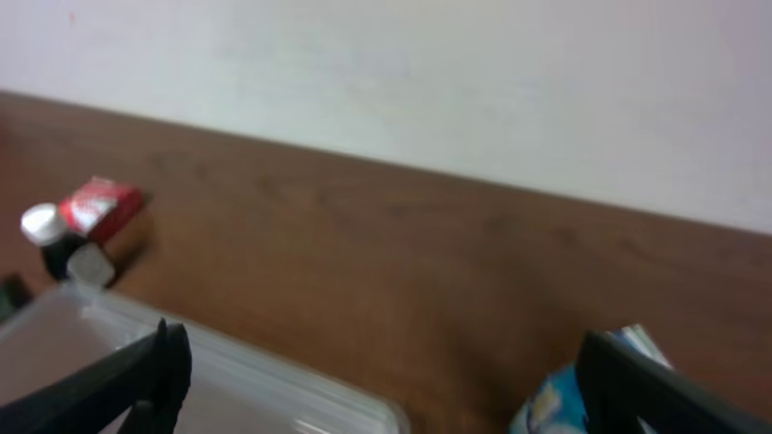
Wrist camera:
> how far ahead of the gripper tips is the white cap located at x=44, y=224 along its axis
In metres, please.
Approx. 0.255 m.
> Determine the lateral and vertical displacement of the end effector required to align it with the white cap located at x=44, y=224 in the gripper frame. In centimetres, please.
It's 32.2 cm to the left and 8.9 cm down.
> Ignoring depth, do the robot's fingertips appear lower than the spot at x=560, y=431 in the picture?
No.
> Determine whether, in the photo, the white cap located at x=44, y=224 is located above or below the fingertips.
In the photo, the white cap located at x=44, y=224 is above the fingertips.
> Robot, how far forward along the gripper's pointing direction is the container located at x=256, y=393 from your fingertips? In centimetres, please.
Roughly 18.4 cm.
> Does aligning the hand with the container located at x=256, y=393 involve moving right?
No
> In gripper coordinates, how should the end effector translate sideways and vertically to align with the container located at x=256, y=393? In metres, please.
The sideways and vertical offset from the gripper's axis to the container located at x=256, y=393 is 0.117 m to the left and 0.225 m down.
